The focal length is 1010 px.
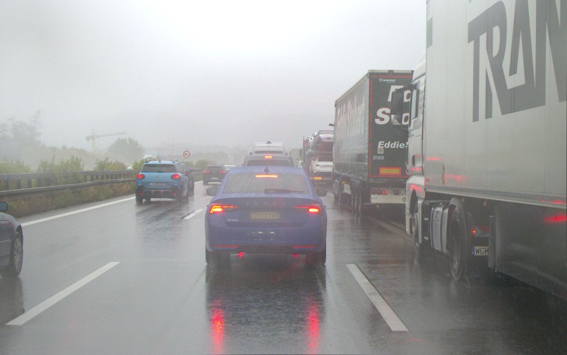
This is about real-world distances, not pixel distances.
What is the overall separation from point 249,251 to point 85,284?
2.42 meters

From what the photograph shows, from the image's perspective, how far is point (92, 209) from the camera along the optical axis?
3216cm

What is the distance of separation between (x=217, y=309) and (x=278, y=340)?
931mm

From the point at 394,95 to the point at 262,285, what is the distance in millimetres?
13487

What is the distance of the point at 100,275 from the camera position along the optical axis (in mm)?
13527

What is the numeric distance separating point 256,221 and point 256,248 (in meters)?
0.36

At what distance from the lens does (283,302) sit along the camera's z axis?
13.7 metres

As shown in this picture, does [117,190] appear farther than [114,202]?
Yes

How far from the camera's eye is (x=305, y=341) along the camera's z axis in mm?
13705

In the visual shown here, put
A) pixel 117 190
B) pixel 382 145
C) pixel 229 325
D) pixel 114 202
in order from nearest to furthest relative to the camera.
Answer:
pixel 229 325
pixel 382 145
pixel 114 202
pixel 117 190

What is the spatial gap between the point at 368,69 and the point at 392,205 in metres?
3.54

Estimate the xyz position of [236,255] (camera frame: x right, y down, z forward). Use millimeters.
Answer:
(-627, 1114, 13960)

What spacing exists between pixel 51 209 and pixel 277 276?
1839 cm

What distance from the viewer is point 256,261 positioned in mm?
13759

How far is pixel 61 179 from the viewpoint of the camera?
34523 mm

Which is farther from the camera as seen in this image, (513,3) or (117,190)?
(117,190)

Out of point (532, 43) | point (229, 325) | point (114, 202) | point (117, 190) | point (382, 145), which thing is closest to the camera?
point (532, 43)

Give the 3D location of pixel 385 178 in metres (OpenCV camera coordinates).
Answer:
(2.72, 0.13, 26.35)

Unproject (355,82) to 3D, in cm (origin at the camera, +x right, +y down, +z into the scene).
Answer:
(192, -235, 2640)

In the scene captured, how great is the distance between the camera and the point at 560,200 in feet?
27.4

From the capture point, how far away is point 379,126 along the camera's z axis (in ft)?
86.6

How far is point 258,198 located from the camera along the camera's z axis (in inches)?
542

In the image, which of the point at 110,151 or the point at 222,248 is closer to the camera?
the point at 222,248
